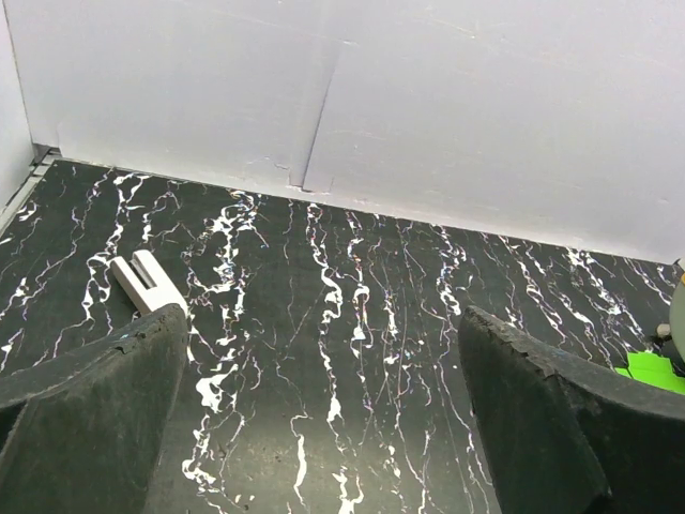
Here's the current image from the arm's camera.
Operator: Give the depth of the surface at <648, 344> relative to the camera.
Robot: 0.694 m
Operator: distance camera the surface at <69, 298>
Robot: 0.478 m
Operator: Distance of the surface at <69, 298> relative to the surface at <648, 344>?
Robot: 0.779 m
